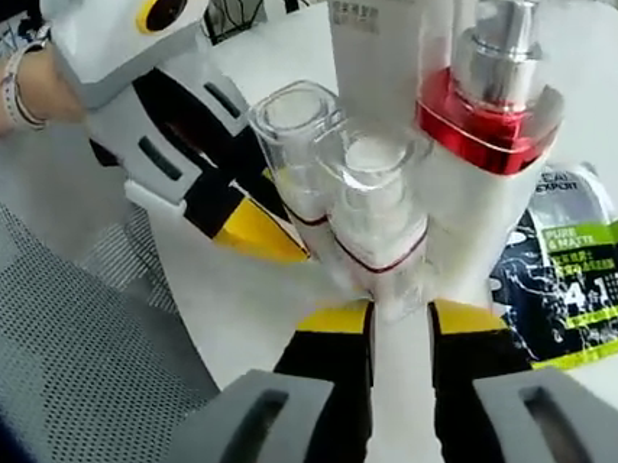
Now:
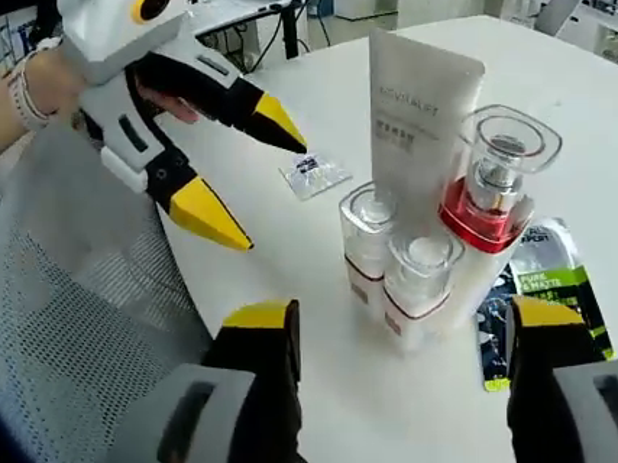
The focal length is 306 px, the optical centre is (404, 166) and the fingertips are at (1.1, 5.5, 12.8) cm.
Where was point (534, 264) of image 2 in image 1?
[562, 216]
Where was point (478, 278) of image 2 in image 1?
[488, 218]
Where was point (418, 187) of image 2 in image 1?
[389, 79]
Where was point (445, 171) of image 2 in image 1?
[420, 46]
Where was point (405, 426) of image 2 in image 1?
[397, 417]
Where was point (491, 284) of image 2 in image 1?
[507, 234]
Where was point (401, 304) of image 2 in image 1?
[358, 253]
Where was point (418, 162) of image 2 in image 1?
[386, 43]
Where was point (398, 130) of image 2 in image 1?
[359, 7]
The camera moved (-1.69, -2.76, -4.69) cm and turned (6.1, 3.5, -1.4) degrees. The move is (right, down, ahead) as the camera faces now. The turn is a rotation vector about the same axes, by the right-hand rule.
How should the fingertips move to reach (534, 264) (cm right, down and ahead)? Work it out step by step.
Match in image 1: (562, 216)
Lens distortion: too large to triangulate
Depth ≈ 24.7 cm
Right of the camera ≈ 11.7 cm
Down from the camera ≈ 8.8 cm
From the fingertips = (right, down, depth) - fingertips = (11.7, 8.8, 24.7) - (1.1, 5.5, 12.8) = (10.6, 3.3, 11.9) cm
Between the fingers? no
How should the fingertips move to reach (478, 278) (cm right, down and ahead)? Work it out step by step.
Match in image 1: (488, 218)
Lens distortion: too large to triangulate
Depth ≈ 13.9 cm
Right of the camera ≈ 3.6 cm
Down from the camera ≈ 5.5 cm
From the fingertips = (right, down, depth) - fingertips = (3.6, 5.5, 13.9) - (1.1, 5.5, 12.8) = (2.5, 0.0, 1.1) cm
Between the fingers? maybe
